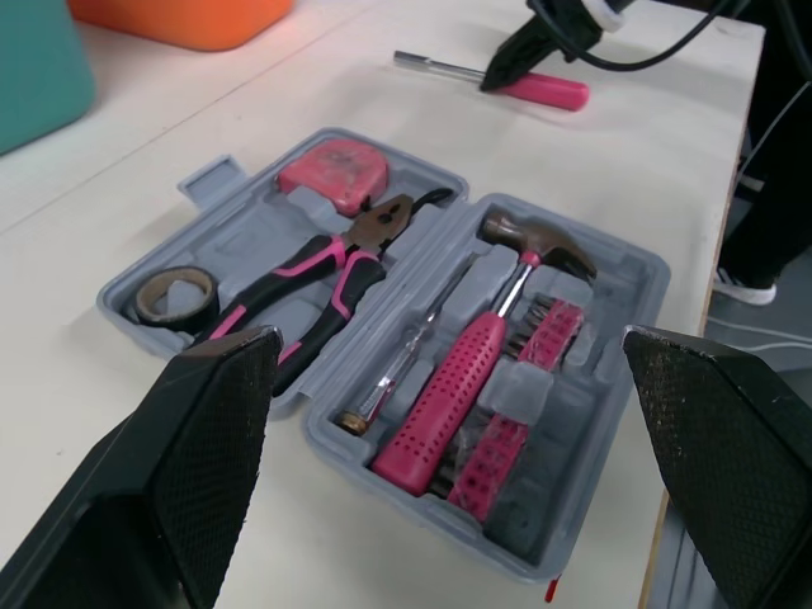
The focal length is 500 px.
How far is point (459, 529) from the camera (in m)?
0.192
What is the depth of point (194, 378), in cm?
7.0
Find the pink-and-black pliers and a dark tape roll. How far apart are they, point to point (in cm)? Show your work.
Pink-and-black pliers: pixel (350, 253), depth ≈ 29.5 cm
Dark tape roll: pixel (193, 320), depth ≈ 25.5 cm
Offset in the image plane ≈ 8.5 cm
Depth offset = 29.5 - 25.5 = 4.0 cm
Straight-line distance = √(offset in the image plane² + depth offset²) = √(8.5² + 4.0²) = 9.4 cm
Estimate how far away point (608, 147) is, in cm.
40.6
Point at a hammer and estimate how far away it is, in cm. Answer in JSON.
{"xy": [410, 457], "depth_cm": 21.3}
